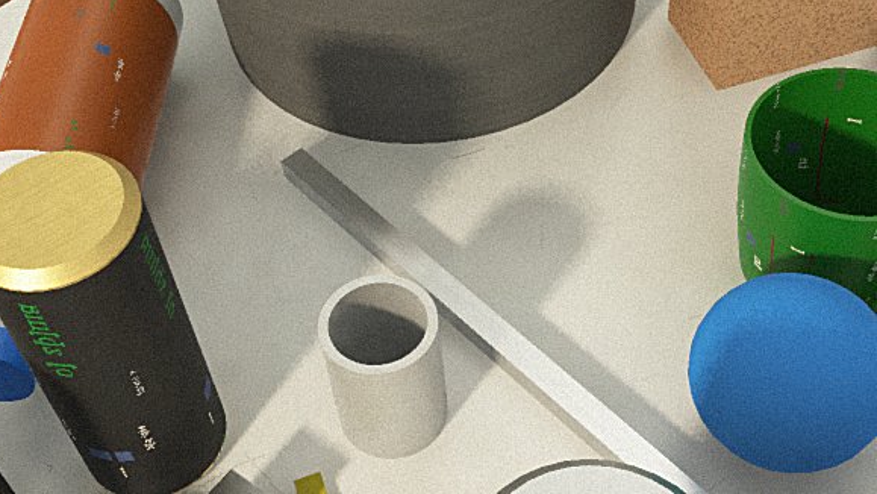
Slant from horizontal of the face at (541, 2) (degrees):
89
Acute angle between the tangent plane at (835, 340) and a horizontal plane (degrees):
22
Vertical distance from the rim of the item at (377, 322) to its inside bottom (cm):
5.3
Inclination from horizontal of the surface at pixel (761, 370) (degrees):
39
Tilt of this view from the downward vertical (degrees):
39
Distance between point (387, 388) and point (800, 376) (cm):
13.1
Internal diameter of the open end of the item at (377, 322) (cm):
3.4
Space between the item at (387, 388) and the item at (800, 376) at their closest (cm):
8.4
